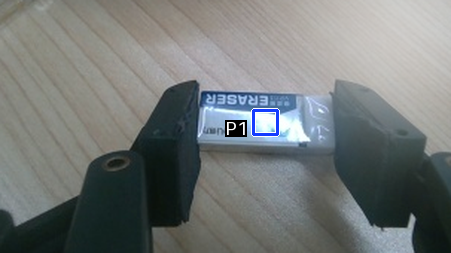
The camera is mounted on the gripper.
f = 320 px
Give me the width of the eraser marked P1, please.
0.016 m
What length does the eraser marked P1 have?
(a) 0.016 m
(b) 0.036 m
(b)
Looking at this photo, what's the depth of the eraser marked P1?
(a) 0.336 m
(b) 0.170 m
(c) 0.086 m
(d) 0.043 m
(c)
